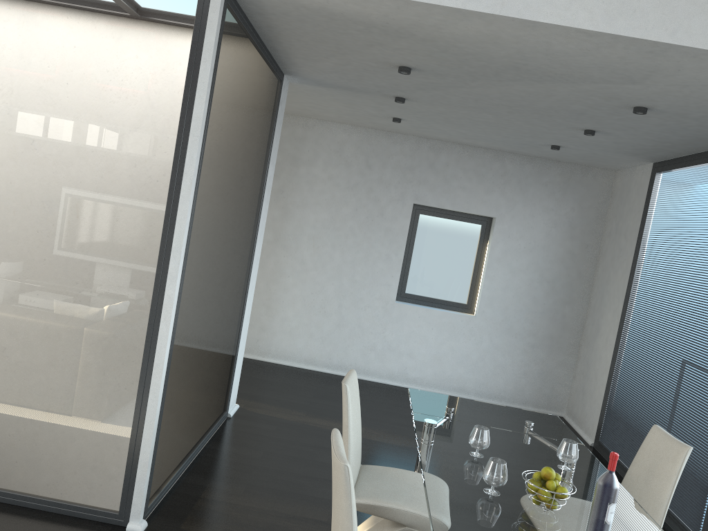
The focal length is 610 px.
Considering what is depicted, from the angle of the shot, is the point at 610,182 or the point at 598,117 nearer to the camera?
the point at 598,117

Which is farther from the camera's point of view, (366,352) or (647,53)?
(366,352)

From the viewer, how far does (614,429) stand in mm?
5413

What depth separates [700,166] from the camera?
4.78 m

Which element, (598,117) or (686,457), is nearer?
(686,457)

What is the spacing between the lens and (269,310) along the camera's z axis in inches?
266

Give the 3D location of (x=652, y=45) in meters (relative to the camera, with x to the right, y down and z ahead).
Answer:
(1.33, -0.98, 2.72)

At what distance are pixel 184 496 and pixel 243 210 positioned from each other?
181cm

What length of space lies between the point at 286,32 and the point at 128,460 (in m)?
2.47

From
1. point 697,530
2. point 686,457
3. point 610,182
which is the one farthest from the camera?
point 610,182

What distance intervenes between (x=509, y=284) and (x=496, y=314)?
0.36m

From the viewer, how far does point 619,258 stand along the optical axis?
5.98 metres

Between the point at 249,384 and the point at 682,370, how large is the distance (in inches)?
144

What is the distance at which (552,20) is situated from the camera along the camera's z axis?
2671 millimetres

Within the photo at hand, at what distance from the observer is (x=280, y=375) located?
6.31 m

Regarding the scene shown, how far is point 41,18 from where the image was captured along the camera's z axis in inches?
115

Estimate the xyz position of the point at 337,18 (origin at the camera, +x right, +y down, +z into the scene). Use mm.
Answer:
(-83, -1256, 3114)

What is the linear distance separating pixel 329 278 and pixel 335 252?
289 mm

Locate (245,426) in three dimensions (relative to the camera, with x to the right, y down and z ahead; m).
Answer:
(-0.84, 1.24, 4.71)

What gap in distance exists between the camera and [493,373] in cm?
671

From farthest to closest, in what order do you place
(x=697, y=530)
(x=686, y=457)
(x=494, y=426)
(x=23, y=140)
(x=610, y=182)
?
1. (x=610, y=182)
2. (x=697, y=530)
3. (x=494, y=426)
4. (x=23, y=140)
5. (x=686, y=457)

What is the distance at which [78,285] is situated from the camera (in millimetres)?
3000

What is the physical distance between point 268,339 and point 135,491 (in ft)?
12.3
